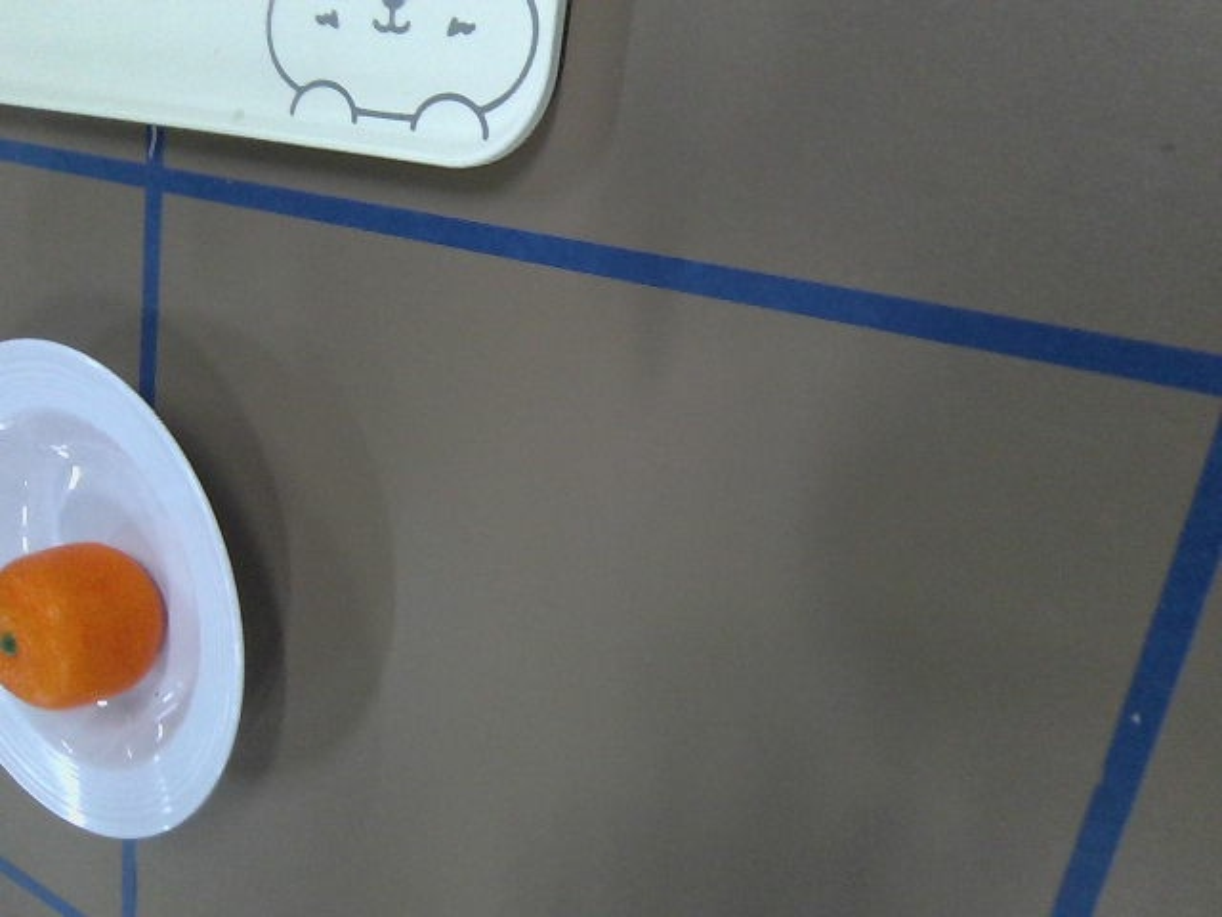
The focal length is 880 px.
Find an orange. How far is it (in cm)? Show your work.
Position in the image: (83, 610)
Edges: (83, 543), (83, 703)
Size in the image = 703 - 543 = 160 px
Physical size ~ 6.9 cm
Depth = focal length * physical size / size in the image = 880 * 6.9 / 160 = 38.0 cm
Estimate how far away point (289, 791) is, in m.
0.392
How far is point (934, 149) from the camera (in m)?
0.239
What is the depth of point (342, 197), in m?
0.328
